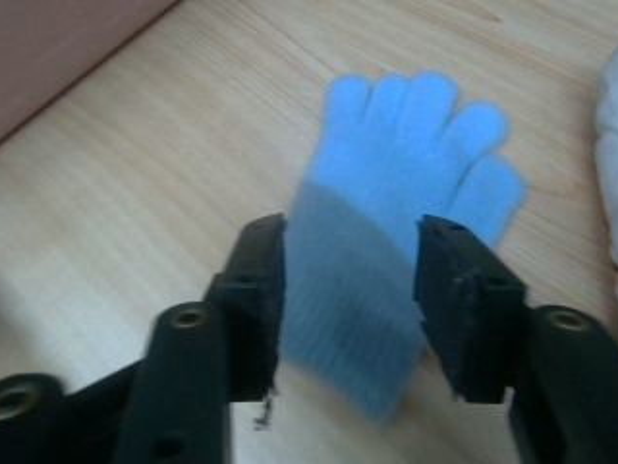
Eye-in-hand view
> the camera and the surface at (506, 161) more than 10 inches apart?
no
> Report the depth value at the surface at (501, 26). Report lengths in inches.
7.7 inches
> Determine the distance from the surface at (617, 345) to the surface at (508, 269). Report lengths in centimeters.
2.0 centimeters
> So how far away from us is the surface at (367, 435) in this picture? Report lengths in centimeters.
13.4 centimeters
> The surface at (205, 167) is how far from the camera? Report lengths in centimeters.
18.2 centimeters
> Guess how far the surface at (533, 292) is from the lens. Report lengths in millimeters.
145 millimeters
